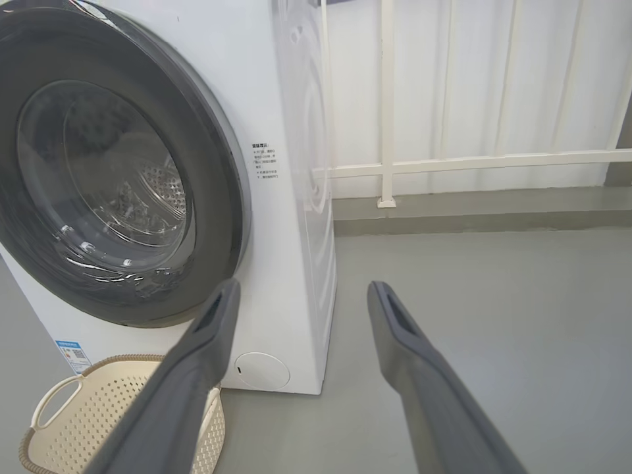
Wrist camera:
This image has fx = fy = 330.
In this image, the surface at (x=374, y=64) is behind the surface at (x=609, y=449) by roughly 60cm.
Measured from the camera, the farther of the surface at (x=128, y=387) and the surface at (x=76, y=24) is the surface at (x=128, y=387).
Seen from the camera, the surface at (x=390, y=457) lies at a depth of 52cm.
